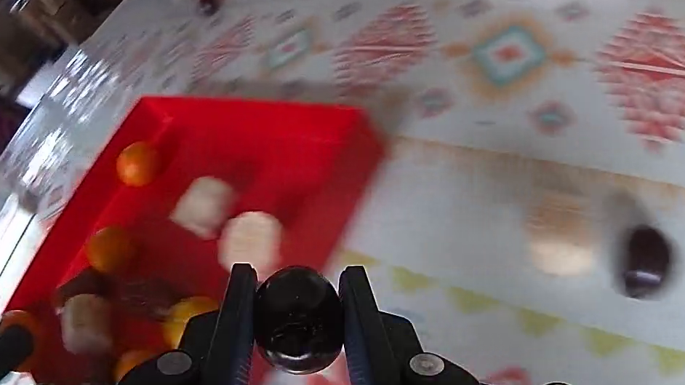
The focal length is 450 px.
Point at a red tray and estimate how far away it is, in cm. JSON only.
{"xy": [301, 163], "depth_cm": 26.5}
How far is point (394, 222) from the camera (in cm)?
21.3
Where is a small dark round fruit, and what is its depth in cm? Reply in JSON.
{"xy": [297, 314], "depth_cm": 10.4}
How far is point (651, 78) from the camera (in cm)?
17.2
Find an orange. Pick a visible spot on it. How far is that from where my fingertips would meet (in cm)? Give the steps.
Where the fingertips would meet: at (296, 285), depth ≈ 12.9 cm
Orange: at (139, 156), depth ≈ 32.5 cm
Forward = object depth - fingertip depth = 32.5 - 12.9 = 19.6 cm
Right of the fingertips ≈ -11.7 cm
Down from the fingertips ≈ -4.0 cm
Total distance = √(forward² + right² + down²) = √(19.6² + (-11.7)² + (-4.0)²) = 23.2 cm
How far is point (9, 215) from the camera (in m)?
0.429
